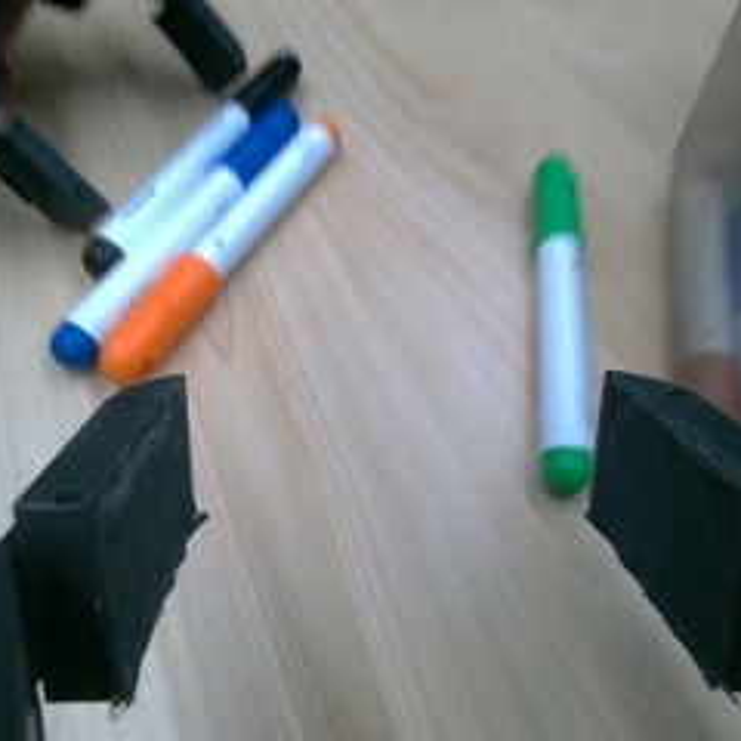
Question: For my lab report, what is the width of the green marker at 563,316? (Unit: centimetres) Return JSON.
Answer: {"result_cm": 1.5}

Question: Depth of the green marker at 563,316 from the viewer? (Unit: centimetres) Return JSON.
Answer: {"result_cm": 20.8}

